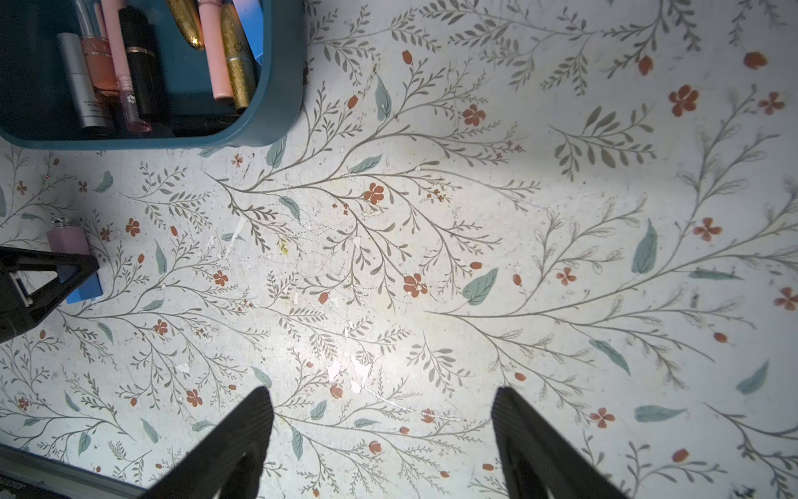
1. Which ways, and how much each, should the gripper shift so its fingertips land on the pink gloss tube seen at (217, 50) (cm)? A rough figure will do. Number only. Positive means right and down and forward.
[-13, -12, +19]
